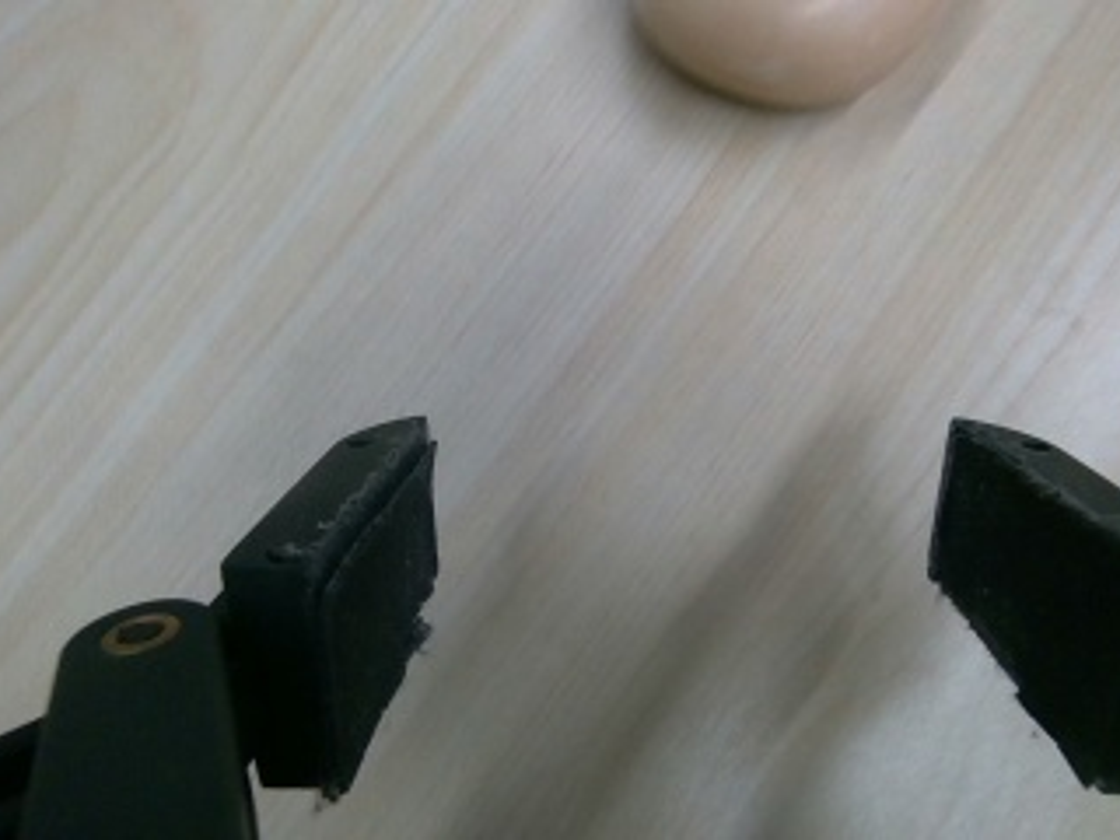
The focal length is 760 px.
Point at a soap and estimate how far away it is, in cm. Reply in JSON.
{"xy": [785, 54], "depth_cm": 11.9}
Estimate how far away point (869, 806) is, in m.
0.119
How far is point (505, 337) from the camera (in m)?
0.132
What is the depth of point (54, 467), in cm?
13.1
